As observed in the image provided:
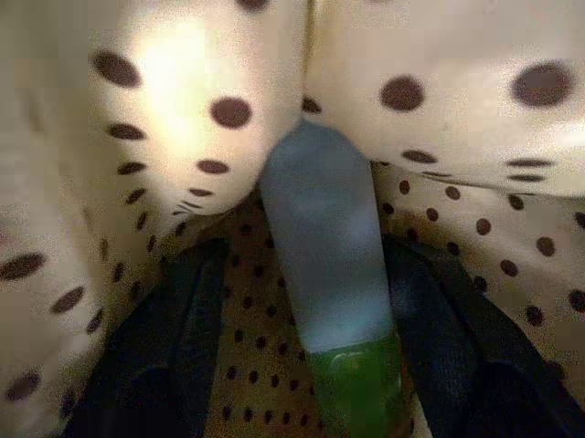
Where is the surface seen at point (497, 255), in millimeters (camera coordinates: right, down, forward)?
(50, 9, 84)

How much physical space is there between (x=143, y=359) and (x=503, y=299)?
7.8cm

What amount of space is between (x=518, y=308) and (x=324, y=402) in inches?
2.09

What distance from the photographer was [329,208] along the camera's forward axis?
0.261 ft

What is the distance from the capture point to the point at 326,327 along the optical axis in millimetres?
89

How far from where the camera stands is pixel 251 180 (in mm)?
75

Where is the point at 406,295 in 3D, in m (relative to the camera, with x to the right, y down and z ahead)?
(0.028, 0.018, 0.085)

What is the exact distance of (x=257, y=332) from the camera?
110 mm

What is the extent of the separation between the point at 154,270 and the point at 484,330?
69 mm

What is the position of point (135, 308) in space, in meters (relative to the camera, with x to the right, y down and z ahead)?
(-0.031, 0.019, 0.073)

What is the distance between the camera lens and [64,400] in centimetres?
6.1

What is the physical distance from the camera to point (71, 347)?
0.060 meters

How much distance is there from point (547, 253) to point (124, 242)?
0.088 meters

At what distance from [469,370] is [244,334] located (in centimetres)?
6.5

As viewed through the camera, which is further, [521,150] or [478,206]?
[478,206]

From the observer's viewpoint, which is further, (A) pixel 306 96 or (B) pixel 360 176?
(B) pixel 360 176

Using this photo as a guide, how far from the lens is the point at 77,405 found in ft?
0.200

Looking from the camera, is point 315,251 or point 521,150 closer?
point 521,150

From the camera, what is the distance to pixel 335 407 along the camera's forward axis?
94 mm

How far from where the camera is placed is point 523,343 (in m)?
0.063
